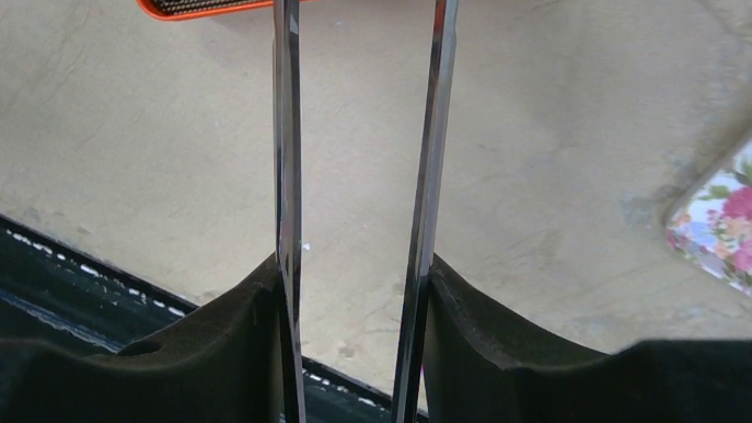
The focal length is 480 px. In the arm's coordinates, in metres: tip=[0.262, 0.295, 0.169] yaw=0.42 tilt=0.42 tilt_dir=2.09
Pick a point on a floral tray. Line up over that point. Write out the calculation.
Floral tray: pixel (741, 221)
Spot straight below the gripper: (368, 112)
Offset right in the image ≈ 0.254 m
Offset up in the image ≈ -0.072 m
Image right, in the arm's axes = (cos(yaw), sin(yaw)) = (cos(0.42), sin(0.42)) = (0.913, 0.408)
Image up, in the arm's axes = (-sin(yaw), cos(yaw)) = (-0.408, 0.913)
Move = offset right × image right + offset up × image up = 0.254 × (0.913, 0.408) + (-0.072) × (-0.408, 0.913) = (0.261, 0.038) m
Goal = tip + move = (0.262, 0.295) + (0.261, 0.038) = (0.523, 0.333) m
Length of the move = √(0.261² + 0.038²) = 0.264 m
Lined up to begin with (within 0.02 m)? 0.264 ≥ 0.02, so no
